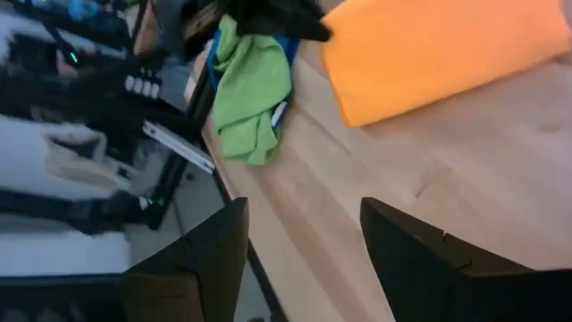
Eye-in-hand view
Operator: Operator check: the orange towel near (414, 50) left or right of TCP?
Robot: right
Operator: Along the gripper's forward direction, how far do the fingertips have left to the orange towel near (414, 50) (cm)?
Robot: 13.6 cm
